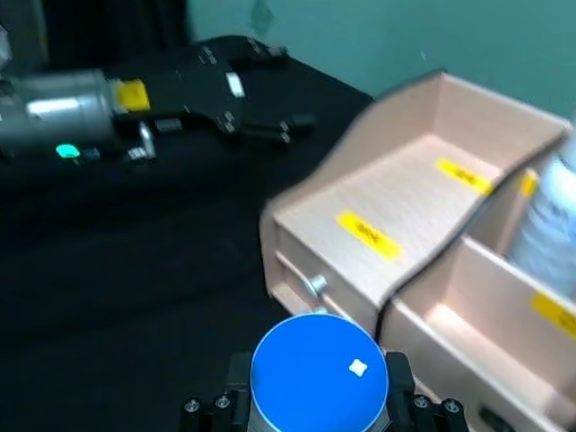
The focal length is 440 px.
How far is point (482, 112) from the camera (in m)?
0.336
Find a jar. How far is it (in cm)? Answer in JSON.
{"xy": [320, 382], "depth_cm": 15.2}
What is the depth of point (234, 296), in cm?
36.2
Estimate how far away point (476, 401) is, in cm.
22.2
